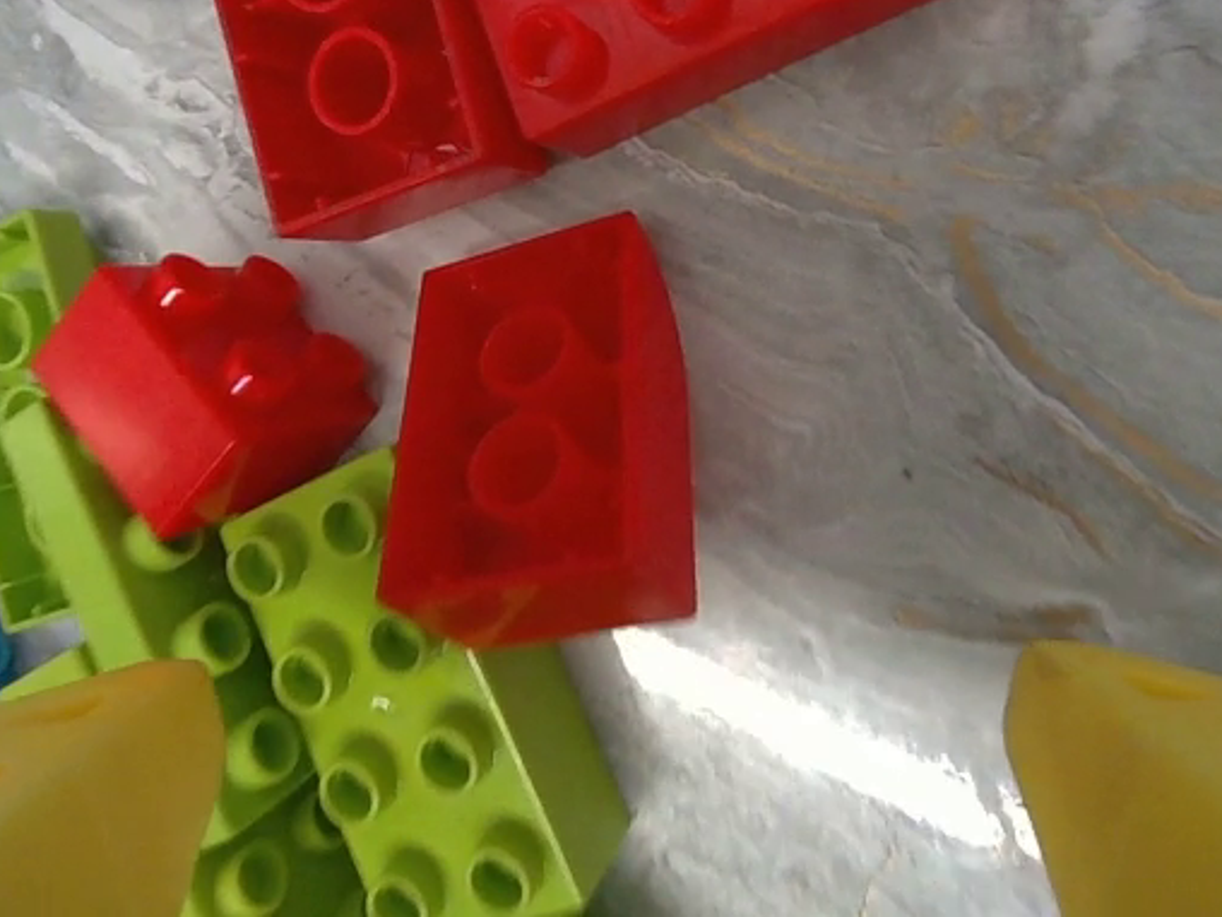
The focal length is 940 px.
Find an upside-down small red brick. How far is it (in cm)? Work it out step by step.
Pixel: (540, 424)
Edges: (523, 241), (541, 640)
Size in the image = sqrt((541 - 523)^2 + (640 - 241)^2) = 399 px
Real size: about 5.0 cm
Depth = focal length * real size / size in the image = 940 * 5.0 / 399 = 11.8 cm
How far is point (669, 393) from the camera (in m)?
0.119
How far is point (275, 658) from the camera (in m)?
0.129
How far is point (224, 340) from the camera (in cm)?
12.2
